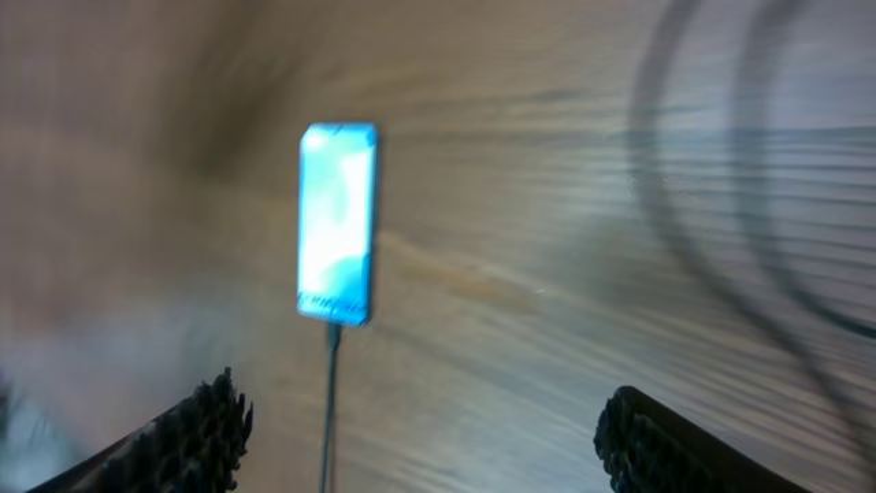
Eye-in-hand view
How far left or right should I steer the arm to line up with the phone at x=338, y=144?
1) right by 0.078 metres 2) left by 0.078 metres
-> 2
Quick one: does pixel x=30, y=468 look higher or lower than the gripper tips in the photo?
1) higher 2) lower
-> 2
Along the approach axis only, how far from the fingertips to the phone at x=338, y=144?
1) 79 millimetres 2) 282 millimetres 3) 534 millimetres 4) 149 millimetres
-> 2
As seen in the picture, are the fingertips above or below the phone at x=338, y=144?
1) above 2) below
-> 2
